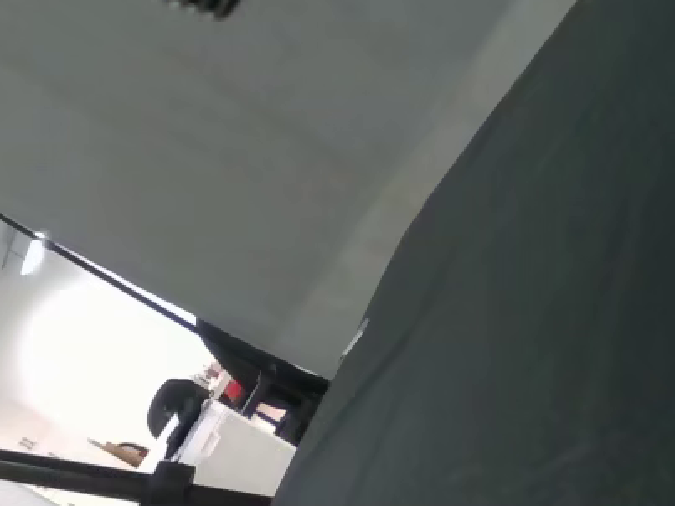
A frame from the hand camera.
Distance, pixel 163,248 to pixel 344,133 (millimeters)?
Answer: Roughly 567 mm.
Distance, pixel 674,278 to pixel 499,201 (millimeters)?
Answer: Roughly 323 mm.
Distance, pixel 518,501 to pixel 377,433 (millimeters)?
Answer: Roughly 254 mm.
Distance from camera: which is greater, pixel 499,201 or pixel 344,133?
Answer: Pixel 344,133.
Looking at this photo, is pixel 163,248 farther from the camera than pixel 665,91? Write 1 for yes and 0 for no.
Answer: 1
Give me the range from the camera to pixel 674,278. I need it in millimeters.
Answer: Roughly 269 mm.
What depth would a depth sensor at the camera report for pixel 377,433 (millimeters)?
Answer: Roughly 531 mm.
